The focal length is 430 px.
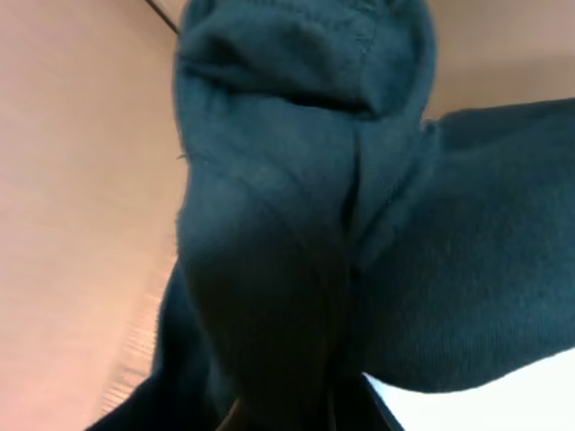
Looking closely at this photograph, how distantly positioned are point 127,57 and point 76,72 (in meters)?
0.049

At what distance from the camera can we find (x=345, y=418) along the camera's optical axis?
0.061 metres

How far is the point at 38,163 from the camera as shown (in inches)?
11.96

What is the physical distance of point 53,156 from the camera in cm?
31.2

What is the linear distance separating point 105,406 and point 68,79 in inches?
11.36

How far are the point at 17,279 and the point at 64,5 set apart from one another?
189 millimetres

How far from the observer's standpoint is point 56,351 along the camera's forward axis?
0.348 m

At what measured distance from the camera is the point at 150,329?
436mm

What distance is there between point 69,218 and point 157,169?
95mm

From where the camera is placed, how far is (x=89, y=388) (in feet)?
1.264

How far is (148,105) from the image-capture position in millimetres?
379

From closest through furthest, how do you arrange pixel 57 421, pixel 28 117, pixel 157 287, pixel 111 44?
pixel 28 117, pixel 111 44, pixel 57 421, pixel 157 287

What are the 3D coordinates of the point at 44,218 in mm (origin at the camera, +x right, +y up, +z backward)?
(-173, -2, -316)

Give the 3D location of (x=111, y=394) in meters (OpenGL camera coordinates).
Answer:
(-0.162, -0.166, -0.409)

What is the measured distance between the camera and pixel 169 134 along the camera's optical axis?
410mm

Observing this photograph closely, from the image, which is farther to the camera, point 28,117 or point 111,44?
point 111,44

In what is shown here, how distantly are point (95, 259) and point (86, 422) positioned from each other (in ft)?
0.491

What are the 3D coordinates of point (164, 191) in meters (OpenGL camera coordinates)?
(-0.118, 0.024, -0.421)

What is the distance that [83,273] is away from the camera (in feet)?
1.167

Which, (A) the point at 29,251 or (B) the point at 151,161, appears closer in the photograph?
(A) the point at 29,251

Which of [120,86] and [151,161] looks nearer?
[120,86]

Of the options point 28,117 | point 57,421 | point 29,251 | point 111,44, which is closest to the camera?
point 28,117

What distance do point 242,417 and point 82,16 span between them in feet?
1.076
